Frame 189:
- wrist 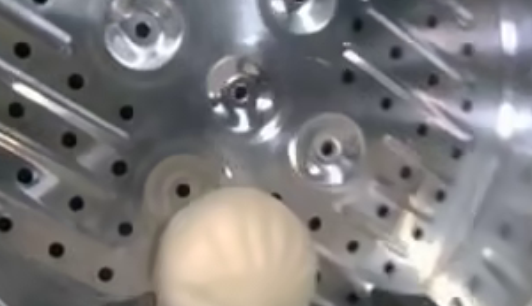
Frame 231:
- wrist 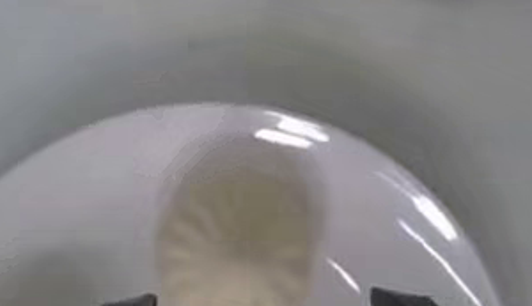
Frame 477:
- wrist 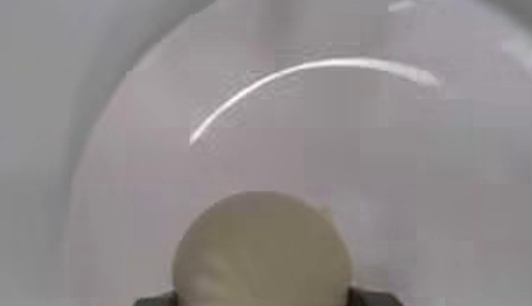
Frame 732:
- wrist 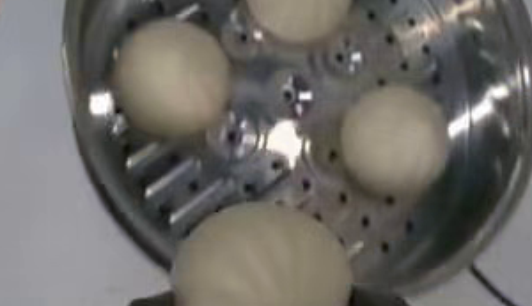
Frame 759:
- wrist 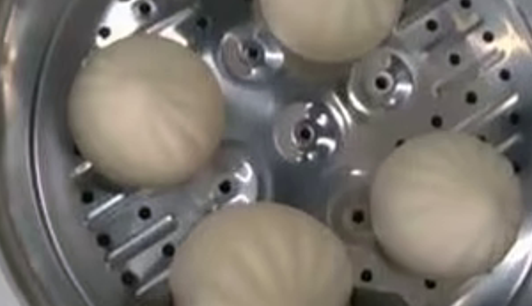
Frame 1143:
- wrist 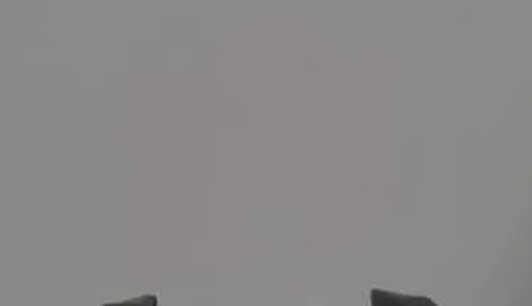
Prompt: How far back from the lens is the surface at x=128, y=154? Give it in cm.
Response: about 64.4 centimeters

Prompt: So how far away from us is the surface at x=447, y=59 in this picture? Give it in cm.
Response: about 68.0 centimeters

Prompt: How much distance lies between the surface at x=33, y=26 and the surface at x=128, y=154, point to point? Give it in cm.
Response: about 17.9 centimeters

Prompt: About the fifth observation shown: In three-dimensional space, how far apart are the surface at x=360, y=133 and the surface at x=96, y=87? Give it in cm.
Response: about 13.8 centimeters

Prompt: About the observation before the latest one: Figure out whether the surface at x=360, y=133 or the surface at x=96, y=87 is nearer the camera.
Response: the surface at x=96, y=87

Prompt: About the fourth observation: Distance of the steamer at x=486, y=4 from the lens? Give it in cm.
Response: about 40.7 centimeters

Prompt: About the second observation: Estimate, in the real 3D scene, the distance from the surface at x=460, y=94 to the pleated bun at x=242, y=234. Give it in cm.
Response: about 16.0 centimeters

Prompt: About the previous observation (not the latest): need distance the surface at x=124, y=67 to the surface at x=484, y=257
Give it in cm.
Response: about 18.7 centimeters

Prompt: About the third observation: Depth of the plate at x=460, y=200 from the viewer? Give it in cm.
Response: about 34.5 centimeters

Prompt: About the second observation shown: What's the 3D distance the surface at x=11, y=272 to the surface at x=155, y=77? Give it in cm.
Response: about 12.4 centimeters

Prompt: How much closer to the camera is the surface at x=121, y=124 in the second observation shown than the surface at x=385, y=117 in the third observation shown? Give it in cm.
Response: 5.7 centimeters

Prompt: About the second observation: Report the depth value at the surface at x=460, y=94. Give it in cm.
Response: about 34.2 centimeters

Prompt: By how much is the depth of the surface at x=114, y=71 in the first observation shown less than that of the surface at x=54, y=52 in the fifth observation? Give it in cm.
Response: 4.5 centimeters

